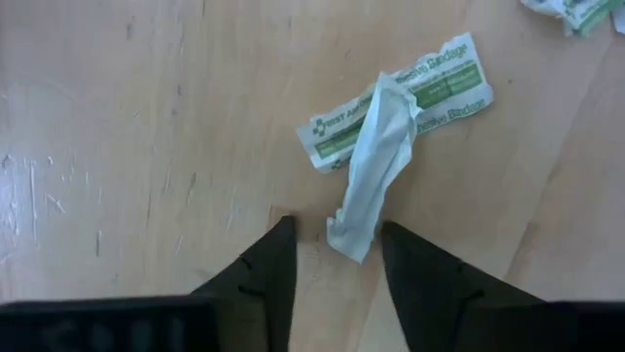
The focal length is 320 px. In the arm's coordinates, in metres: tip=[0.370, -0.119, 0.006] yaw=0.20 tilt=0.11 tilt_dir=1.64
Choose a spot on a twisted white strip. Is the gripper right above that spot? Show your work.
Twisted white strip: pixel (376, 160)
Where the gripper would land: (344, 234)
Error right in the image ≈ 0.009 m
Error up in the image ≈ 0.027 m
Image right, in the arm's axes = (cos(yaw), sin(yaw)) = (cos(0.20), sin(0.20)) = (0.980, 0.199)
Image up, in the arm's axes = (-sin(yaw), cos(yaw)) = (-0.199, 0.980)
Move = error right × image right + error up × image up = 0.009 × (0.980, 0.199) + 0.027 × (-0.199, 0.980) = (0.003, 0.028) m
Goal = tip + move = (0.370, -0.119) + (0.003, 0.028) = (0.373, -0.091) m
Length of the move = √(0.003² + 0.028²) = 0.028 m
Lined up (within 0.02 m)? 0.028 ≥ 0.02, so no
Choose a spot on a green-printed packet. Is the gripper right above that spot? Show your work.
Green-printed packet: pixel (449, 85)
Where the gripper would land: (344, 234)
Error right in the image ≈ 0.028 m
Error up in the image ≈ 0.049 m
Image right, in the arm's axes = (cos(yaw), sin(yaw)) = (cos(0.20), sin(0.20)) = (0.980, 0.199)
Image up, in the arm's axes = (-sin(yaw), cos(yaw)) = (-0.199, 0.980)
Move = error right × image right + error up × image up = 0.028 × (0.980, 0.199) + 0.049 × (-0.199, 0.980) = (0.018, 0.054) m
Goal = tip + move = (0.370, -0.119) + (0.018, 0.054) = (0.388, -0.065) m
Length of the move = √(0.018² + 0.054²) = 0.057 m
Lined up (within 0.02 m)? 0.057 ≥ 0.02, so no
